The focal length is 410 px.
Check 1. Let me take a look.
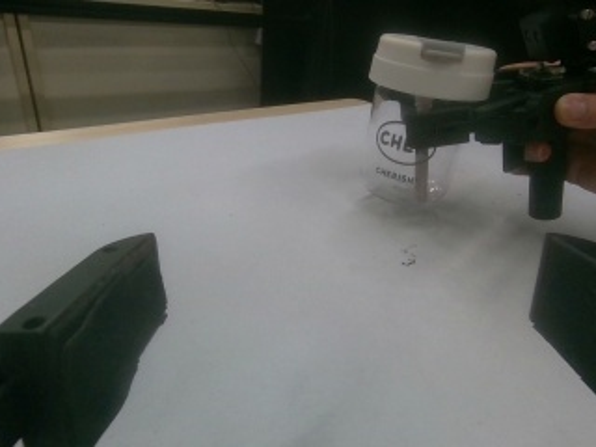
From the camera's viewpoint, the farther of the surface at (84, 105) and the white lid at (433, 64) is the surface at (84, 105).
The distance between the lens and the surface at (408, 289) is 0.245 meters.
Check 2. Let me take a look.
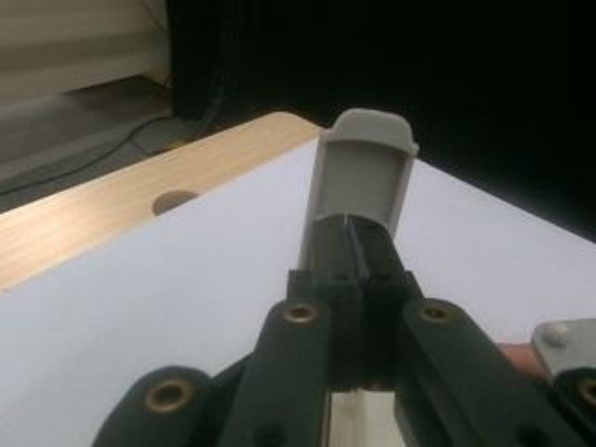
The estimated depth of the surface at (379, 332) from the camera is 0.081 meters.
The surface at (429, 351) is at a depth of 0.062 meters.
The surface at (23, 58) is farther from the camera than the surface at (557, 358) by 1.124 meters.
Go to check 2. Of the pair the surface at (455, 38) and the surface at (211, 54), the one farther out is the surface at (211, 54).
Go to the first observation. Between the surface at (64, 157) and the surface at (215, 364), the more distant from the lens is the surface at (64, 157).
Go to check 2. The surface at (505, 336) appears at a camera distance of 0.297 meters.
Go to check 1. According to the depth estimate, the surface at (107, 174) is 0.339 meters from the camera.
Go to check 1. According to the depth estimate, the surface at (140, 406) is 0.160 meters from the camera.
